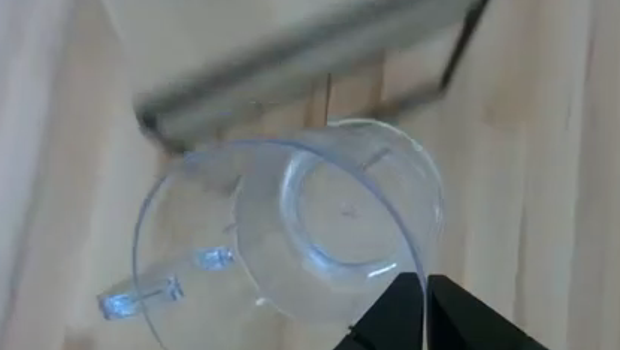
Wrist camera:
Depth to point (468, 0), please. 30.7 cm
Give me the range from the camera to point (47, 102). 45.1 cm
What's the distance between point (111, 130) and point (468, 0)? 30.7 cm
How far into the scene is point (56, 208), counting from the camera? 42.7 cm
